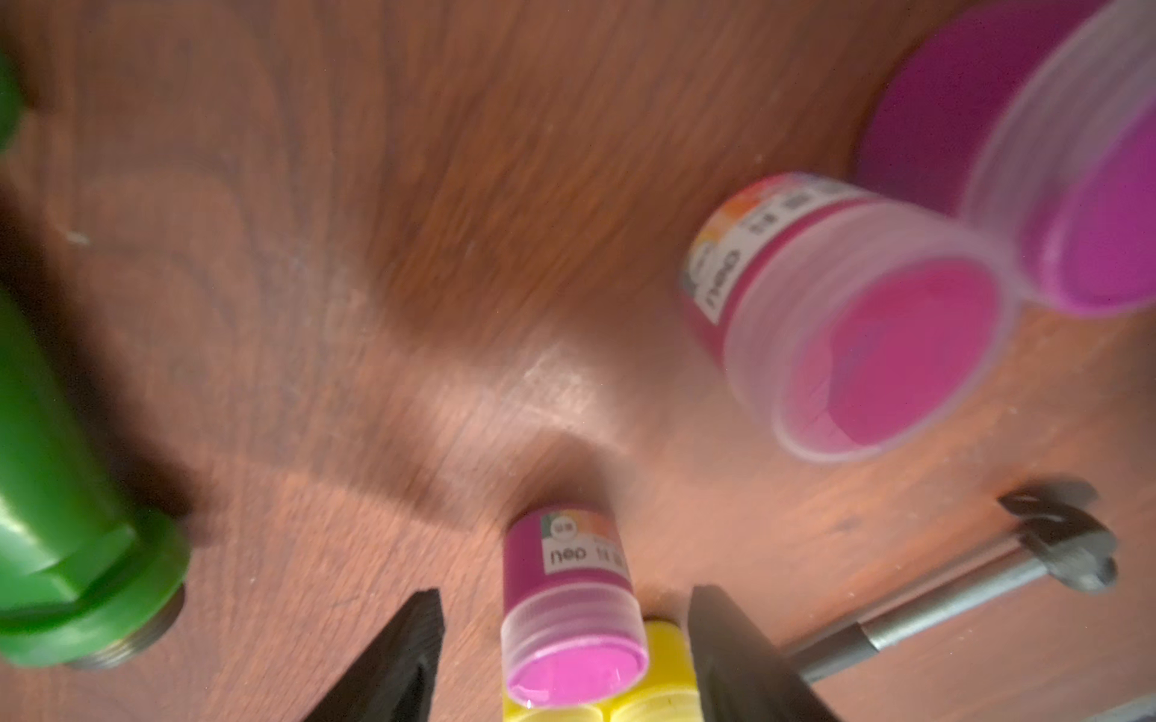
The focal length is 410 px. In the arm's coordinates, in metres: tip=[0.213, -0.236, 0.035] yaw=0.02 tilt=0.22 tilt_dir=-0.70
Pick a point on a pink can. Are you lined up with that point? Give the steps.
Pink can: pixel (562, 562)
Spot straight below the gripper: (569, 600)
Offset right in the picture ≈ -0.001 m
Offset up in the picture ≈ 0.005 m
Picture right, in the arm's axes = (cos(yaw), sin(yaw)) = (cos(0.02), sin(0.02)) = (1.000, 0.020)
Picture up, in the arm's axes = (-sin(yaw), cos(yaw)) = (-0.020, 1.000)
Move = offset right × picture right + offset up × picture up = -0.001 × (1.000, 0.020) + 0.005 × (-0.020, 1.000) = (-0.001, 0.005) m
New position = tip + move = (0.213, -0.236) + (-0.001, 0.005) = (0.212, -0.231) m
Length of the move = √((-0.001)² + 0.005²) = 0.005 m
Lined up (within 0.02 m)? 0.005 < 0.02, so yes
